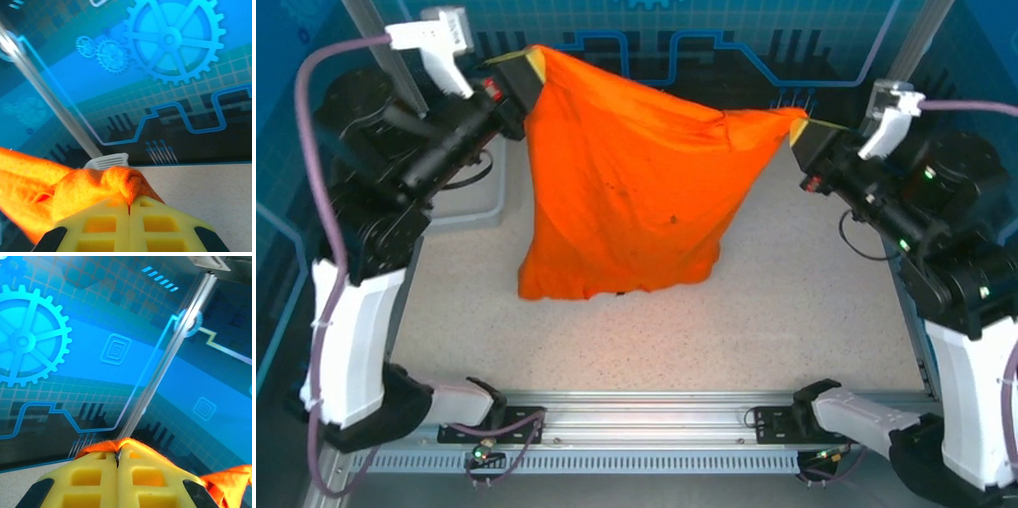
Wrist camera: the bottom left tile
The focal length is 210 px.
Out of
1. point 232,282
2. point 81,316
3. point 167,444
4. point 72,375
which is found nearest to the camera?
point 81,316

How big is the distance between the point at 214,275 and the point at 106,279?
1.532ft

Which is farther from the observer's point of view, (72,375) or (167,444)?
(167,444)

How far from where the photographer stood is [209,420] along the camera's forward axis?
793mm

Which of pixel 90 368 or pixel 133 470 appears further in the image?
pixel 90 368

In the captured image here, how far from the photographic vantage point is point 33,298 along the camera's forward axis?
0.504 metres

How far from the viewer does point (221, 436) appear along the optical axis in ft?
2.496

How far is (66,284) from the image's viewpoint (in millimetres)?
534

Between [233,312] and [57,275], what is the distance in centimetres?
62.4

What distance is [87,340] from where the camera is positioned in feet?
2.184

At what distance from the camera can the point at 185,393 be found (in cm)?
87.1

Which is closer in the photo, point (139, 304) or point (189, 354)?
point (139, 304)

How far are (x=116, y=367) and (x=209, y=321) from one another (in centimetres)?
41.1

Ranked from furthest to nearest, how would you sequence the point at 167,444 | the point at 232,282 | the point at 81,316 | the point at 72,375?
the point at 167,444 → the point at 232,282 → the point at 72,375 → the point at 81,316

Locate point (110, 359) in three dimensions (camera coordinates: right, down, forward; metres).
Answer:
(-0.057, -0.084, 0.767)

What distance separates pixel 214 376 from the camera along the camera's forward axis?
0.794 m

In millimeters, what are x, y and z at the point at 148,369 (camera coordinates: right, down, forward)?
(101, -58, 924)

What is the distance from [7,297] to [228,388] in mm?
749

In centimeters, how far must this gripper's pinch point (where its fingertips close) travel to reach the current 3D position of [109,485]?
3.4

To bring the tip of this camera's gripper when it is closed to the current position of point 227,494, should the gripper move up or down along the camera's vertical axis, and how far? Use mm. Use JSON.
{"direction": "down", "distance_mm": 107}

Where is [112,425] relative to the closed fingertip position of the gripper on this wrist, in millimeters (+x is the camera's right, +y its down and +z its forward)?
(-62, 175, 894)

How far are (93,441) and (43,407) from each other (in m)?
0.350

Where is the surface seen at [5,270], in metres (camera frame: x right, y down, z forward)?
(-0.272, -0.251, 0.439)

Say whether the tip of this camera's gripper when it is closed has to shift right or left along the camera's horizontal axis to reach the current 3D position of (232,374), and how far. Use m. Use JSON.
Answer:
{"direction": "right", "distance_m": 0.387}

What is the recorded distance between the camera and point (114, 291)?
2.074ft

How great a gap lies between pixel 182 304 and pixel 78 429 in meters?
0.674

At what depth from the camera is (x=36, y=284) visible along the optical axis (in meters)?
0.491
